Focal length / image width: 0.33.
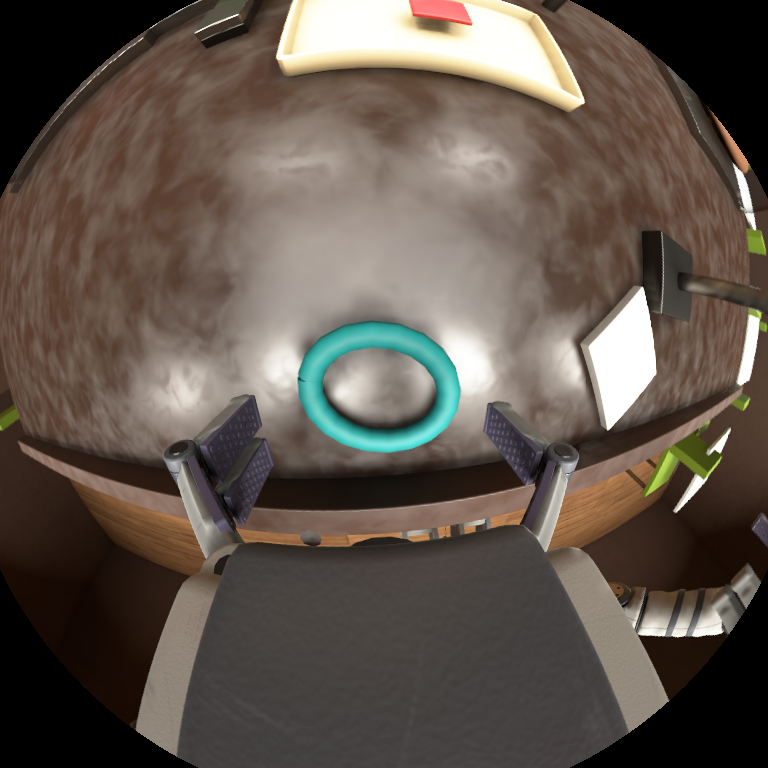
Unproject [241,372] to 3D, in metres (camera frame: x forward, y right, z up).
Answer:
(0.175, -0.108, 0.009)

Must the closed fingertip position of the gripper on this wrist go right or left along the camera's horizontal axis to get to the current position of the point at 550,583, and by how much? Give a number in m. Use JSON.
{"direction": "right", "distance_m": 0.018}

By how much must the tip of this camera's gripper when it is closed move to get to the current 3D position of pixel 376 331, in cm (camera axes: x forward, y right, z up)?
(2.4, 0.0, 5.4)

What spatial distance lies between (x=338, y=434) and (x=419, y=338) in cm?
8.7

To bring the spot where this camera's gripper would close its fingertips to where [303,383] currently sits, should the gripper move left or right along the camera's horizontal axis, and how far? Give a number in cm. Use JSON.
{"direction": "left", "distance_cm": 4.8}

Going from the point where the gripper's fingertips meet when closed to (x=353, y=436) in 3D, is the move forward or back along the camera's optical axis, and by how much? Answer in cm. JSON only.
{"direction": "forward", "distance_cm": 5.0}

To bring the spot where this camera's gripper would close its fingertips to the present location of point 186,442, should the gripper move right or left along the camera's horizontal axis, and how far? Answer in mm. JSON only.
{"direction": "left", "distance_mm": 69}

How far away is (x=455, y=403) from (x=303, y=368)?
0.349ft

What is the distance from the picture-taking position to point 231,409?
102 millimetres

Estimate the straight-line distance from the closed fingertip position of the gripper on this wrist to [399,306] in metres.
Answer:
0.083

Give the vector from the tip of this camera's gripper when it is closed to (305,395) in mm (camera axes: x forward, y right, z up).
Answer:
(36, -48, 14)

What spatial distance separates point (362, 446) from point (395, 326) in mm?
89

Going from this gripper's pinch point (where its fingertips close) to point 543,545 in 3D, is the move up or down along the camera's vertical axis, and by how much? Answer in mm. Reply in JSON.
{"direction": "down", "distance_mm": 23}

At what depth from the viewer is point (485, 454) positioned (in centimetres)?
21.7

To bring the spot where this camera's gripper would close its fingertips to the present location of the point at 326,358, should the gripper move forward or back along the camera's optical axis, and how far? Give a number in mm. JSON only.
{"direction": "forward", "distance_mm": 28}

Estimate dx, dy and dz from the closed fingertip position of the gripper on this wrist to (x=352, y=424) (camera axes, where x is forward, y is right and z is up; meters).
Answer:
(0.054, -0.018, -0.008)

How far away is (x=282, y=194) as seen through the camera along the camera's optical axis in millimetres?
132

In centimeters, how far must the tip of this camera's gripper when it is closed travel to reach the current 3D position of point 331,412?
5.7

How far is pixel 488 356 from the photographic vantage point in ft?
0.601

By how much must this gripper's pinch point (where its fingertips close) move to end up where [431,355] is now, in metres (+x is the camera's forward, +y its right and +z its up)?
(0.031, 0.035, 0.040)
